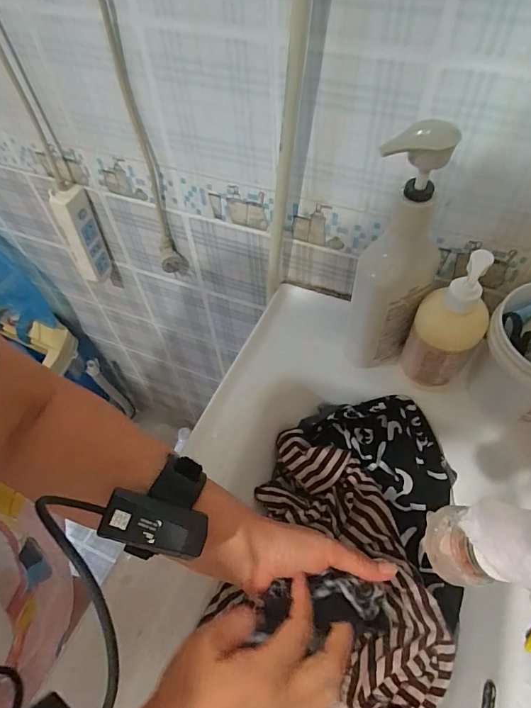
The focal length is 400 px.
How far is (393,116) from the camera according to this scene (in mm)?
404

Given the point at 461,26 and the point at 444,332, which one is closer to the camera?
the point at 461,26

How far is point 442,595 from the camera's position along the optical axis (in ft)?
1.489

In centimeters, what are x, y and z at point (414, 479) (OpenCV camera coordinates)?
(19.4, 16.5, 50.6)

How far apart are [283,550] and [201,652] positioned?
0.093 m

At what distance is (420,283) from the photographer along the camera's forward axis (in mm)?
414

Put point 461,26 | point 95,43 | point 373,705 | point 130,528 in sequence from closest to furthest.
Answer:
point 130,528 < point 461,26 < point 373,705 < point 95,43

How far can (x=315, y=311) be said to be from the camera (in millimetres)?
584

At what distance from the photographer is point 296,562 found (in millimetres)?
308

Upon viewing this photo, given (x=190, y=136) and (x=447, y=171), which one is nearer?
(x=447, y=171)

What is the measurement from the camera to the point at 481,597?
434 millimetres

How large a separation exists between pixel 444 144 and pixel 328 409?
329mm

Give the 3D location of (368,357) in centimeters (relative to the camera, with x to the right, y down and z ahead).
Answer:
(13.0, 0.7, 50.7)

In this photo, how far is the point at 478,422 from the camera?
47.0cm

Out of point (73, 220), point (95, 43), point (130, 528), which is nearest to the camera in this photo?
point (130, 528)

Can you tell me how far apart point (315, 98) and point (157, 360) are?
743 millimetres

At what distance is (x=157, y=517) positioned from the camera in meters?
0.268

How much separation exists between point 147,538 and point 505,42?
1.449 ft

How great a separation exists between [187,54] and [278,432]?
440 mm

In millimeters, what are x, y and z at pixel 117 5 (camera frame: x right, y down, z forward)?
(-155, -363, 468)

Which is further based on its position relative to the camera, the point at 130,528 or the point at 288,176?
the point at 288,176

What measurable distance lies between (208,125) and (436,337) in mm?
359

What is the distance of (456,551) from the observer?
0.196 meters
